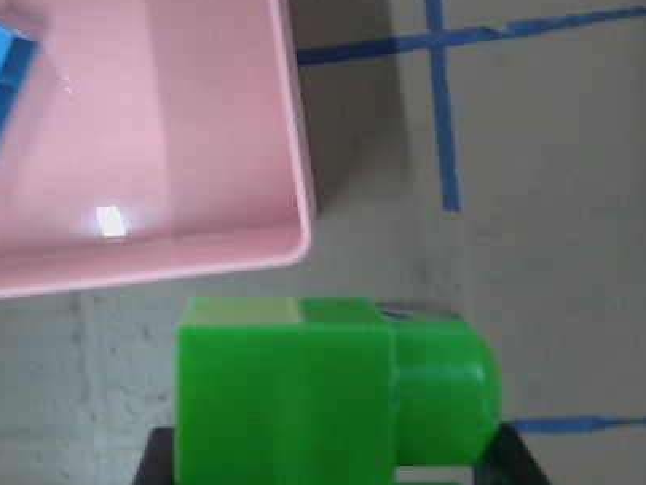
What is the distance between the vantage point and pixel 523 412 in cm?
47.1

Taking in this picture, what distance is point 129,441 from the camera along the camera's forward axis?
505 mm

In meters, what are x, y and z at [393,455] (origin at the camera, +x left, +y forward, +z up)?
(-0.012, 0.134, -0.037)

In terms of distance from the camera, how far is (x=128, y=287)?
0.493 meters

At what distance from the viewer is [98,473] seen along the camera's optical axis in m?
0.511

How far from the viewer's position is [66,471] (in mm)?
514

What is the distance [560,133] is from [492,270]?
9.2cm

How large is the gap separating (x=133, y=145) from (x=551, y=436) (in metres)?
0.320

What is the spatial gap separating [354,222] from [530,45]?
0.150 meters

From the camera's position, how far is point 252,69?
46.3 centimetres

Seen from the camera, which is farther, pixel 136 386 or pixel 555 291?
pixel 136 386

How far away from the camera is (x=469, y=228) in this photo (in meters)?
0.462

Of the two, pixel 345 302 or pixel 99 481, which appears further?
pixel 99 481

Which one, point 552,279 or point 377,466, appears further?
point 552,279

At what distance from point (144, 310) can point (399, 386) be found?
14.84 inches

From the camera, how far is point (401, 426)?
0.462 ft

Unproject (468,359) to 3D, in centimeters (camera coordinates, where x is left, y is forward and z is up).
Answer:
(-2.7, 14.3, -2.2)

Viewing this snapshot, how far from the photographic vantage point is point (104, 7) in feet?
1.541

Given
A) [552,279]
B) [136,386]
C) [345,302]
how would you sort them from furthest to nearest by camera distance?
[136,386] > [552,279] > [345,302]

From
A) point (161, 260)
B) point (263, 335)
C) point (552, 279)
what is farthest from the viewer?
point (552, 279)

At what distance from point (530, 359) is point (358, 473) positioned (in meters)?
0.355

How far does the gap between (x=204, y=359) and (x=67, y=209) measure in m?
0.392

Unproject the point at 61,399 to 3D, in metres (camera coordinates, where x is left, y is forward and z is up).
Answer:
(0.180, 0.508, -0.108)
